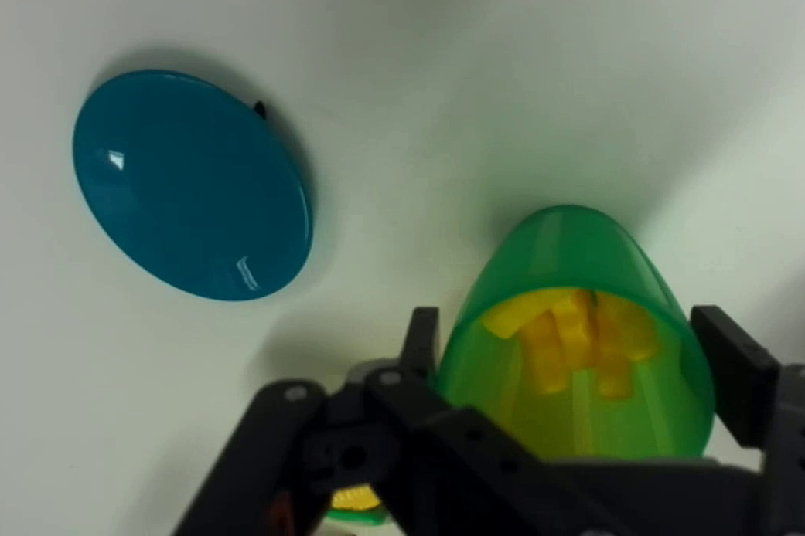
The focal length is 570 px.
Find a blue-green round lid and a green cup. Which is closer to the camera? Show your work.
Blue-green round lid: at (191, 184), depth ≈ 21.7 cm
Green cup: at (574, 245), depth ≈ 16.2 cm
Compare the depths: 16.2 < 21.7
Answer: green cup
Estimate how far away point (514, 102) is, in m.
0.186
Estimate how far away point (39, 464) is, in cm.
35.1
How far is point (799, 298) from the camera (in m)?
0.207
